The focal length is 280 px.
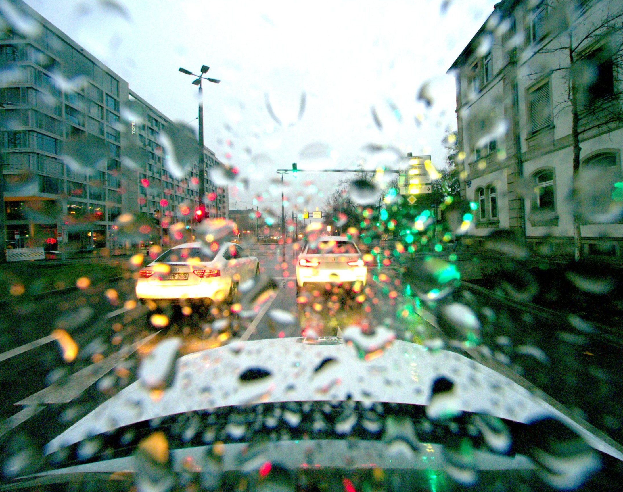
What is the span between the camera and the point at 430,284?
807 cm

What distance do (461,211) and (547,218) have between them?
411 cm

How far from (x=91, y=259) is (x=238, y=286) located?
73.4 feet

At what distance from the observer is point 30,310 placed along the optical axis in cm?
598

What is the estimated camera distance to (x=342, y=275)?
21.4ft

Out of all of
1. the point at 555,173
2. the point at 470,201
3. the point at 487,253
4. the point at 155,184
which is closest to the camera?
the point at 555,173

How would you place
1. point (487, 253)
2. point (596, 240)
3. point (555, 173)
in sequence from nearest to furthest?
1. point (596, 240)
2. point (555, 173)
3. point (487, 253)

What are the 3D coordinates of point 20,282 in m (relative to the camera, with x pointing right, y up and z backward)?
(-10.28, -1.24, -10.07)

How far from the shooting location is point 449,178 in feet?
50.2

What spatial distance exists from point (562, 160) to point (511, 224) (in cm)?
360

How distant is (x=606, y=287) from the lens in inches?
185

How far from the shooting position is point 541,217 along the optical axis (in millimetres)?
11774

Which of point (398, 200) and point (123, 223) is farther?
point (123, 223)

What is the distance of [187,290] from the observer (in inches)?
207

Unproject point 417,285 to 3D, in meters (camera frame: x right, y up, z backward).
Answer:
(3.07, -1.10, -8.07)

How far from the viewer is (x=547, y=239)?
11.7m

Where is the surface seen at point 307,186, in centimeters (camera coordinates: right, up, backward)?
(-93, 1460, -6821)

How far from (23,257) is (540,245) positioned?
3462 cm

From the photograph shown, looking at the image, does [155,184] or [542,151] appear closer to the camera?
[542,151]

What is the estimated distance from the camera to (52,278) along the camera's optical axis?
10.7m

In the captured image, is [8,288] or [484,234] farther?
[484,234]

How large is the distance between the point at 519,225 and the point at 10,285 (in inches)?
796

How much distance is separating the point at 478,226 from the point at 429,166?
473 cm
